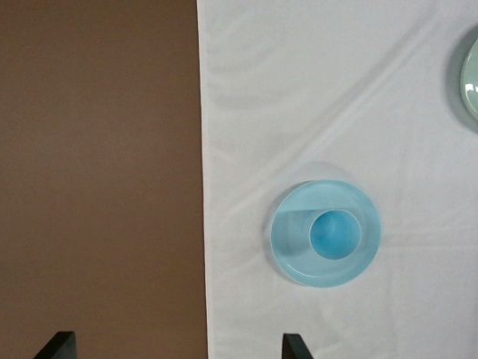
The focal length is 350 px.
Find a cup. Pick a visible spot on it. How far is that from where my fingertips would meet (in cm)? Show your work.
Where the fingertips would meet: at (178, 353), depth ≈ 16.4 cm
Cup: at (335, 233), depth ≈ 58.3 cm
Forward = object depth − fingertip depth = 58.3 − 16.4 = 41.9 cm
Right of the fingertips ≈ 23.5 cm
Down from the fingertips ≈ -4.1 cm
Straight-line distance = √(forward² + right² + down²) = √(41.9² + 23.5² + (-4.1)²) = 48.2 cm
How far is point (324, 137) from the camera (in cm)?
57.1
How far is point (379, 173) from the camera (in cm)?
58.1
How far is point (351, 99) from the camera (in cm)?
56.1
